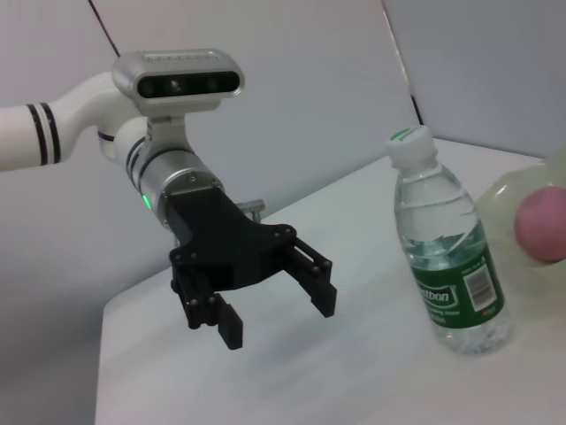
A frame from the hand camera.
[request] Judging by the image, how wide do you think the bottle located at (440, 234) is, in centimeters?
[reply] I'd put it at 5.7 centimeters.
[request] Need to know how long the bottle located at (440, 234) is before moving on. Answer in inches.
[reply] I'd guess 7.1 inches.
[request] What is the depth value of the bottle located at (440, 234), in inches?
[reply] The bottle located at (440, 234) sits about 14.8 inches away.
